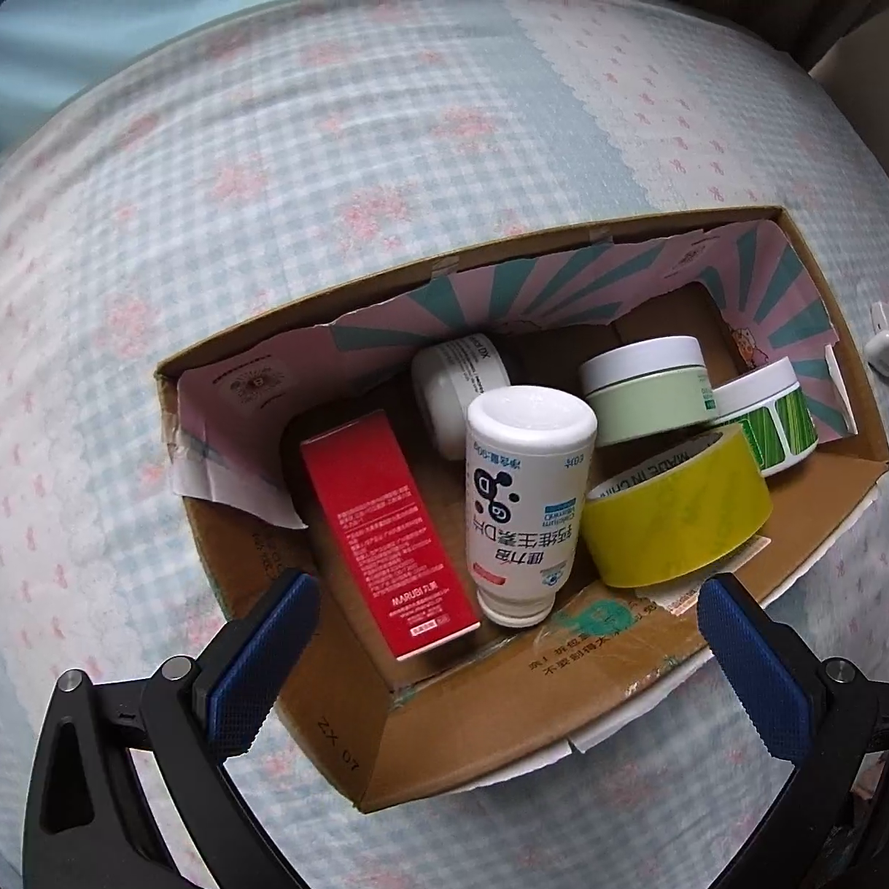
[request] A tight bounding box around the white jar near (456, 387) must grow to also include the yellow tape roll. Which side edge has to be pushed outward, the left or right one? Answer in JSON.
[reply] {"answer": "right"}
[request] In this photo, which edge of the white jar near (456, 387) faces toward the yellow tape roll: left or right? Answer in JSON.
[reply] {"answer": "right"}
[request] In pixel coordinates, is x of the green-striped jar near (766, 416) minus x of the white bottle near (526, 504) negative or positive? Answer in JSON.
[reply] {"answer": "positive"}
